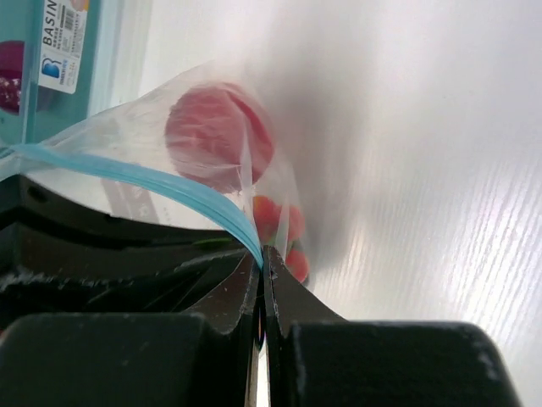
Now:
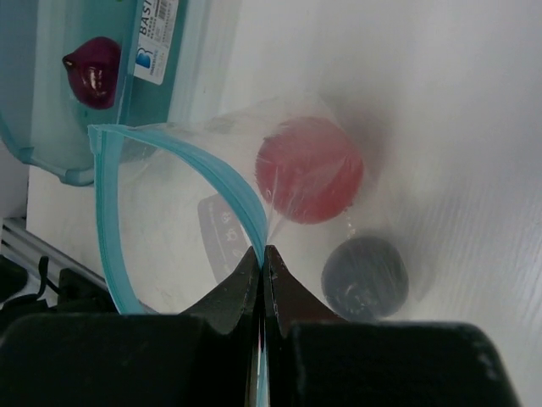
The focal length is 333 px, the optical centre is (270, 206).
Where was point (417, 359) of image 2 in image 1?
on the gripper
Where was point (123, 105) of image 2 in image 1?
[28, 115]
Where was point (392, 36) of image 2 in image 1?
[282, 54]
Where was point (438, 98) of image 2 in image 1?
[321, 112]
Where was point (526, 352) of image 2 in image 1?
hidden
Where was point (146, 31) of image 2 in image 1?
[51, 42]
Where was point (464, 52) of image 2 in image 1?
[340, 71]
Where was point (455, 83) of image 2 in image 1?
[334, 98]
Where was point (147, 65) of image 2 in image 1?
[56, 75]
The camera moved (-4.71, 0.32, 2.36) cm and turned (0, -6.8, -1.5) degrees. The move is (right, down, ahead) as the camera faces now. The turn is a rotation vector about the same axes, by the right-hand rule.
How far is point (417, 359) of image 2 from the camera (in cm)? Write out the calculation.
Match in image 1: it moves with the camera, so can't triangulate
Depth ≈ 3.1 cm
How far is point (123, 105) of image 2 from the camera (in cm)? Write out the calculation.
Match in image 1: (28, 115)
Lens distortion: small
With the camera's turn undone = (28, 115) rotated by (0, 6.8, 1.5) degrees = (86, 116)
Parallax in x = 86 - 123 = -37 px
Pixels from centre = 86 - 270 = -184 px
Depth = (focal length * move right - pixels from centre * move ahead) / parallax = (333 * (-4.71) - (-184) * 2.36) / (-37) = (-1568.43 - (-434.24)) / (-37) = -1134.19 / (-37) = 30.7 cm
